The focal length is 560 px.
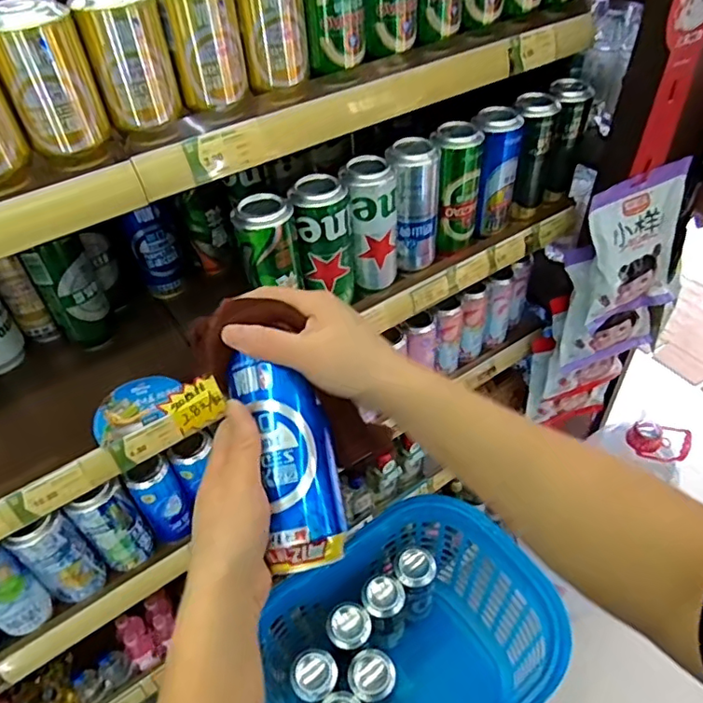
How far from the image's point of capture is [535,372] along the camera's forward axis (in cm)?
103.6

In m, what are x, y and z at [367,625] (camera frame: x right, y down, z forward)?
(0.024, 0.403, 0.829)

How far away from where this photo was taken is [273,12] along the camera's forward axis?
496mm

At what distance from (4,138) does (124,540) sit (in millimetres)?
483

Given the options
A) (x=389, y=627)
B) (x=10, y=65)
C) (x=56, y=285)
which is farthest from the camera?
(x=389, y=627)

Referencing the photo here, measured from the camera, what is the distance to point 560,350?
0.95 m

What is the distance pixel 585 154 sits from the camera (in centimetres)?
85.6

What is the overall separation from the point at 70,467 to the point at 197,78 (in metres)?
0.40

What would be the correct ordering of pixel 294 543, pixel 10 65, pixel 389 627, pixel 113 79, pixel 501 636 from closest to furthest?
pixel 294 543 < pixel 10 65 < pixel 113 79 < pixel 389 627 < pixel 501 636

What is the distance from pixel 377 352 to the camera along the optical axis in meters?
0.38

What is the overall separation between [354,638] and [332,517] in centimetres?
51.9

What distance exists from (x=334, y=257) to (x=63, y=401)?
0.41 m

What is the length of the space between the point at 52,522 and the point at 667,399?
182.5 centimetres

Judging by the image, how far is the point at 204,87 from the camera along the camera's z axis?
19.77 inches

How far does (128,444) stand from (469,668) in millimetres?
683

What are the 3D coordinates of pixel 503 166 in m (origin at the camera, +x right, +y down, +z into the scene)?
(0.194, -0.236, 0.718)

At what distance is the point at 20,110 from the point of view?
43.5cm

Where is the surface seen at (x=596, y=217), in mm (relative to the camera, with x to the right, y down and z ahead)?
(334, -183, 770)

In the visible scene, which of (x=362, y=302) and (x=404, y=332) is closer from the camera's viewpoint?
(x=362, y=302)

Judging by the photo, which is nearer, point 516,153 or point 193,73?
point 193,73

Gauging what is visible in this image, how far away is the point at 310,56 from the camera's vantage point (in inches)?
21.43

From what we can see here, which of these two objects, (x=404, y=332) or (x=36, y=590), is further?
(x=404, y=332)

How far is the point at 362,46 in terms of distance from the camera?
56.1cm
